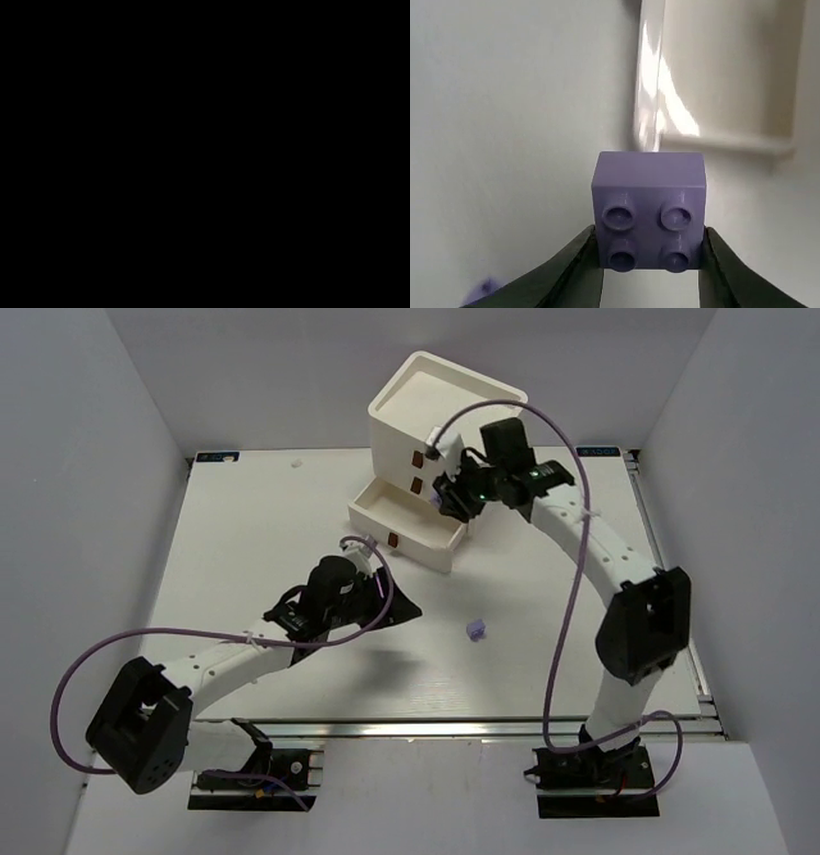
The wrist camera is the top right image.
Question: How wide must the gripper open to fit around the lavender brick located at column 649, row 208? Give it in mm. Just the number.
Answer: 31

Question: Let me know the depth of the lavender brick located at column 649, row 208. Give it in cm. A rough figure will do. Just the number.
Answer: 12

